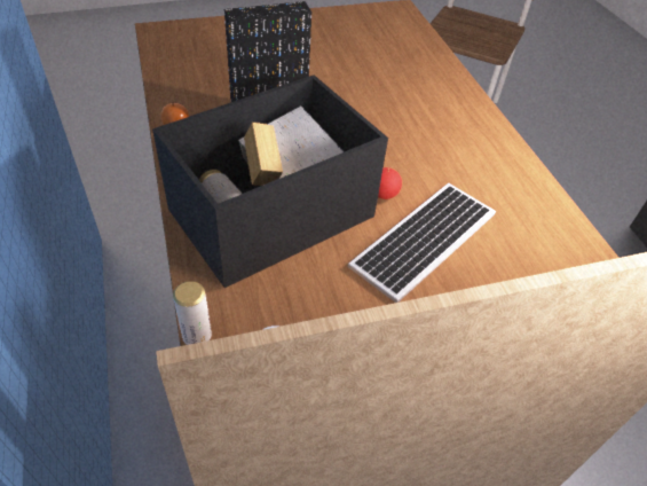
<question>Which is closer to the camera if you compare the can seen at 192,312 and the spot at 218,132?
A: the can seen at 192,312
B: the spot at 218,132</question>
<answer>A</answer>
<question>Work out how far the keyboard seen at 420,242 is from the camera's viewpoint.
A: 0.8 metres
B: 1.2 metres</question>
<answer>B</answer>
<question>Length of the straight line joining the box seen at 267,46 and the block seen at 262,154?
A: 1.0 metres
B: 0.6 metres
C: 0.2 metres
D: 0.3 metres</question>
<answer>D</answer>
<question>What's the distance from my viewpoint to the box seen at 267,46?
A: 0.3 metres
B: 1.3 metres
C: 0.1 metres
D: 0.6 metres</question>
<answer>B</answer>
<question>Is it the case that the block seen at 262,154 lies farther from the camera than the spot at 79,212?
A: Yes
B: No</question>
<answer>B</answer>
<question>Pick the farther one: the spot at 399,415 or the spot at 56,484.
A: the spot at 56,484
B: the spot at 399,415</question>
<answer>A</answer>
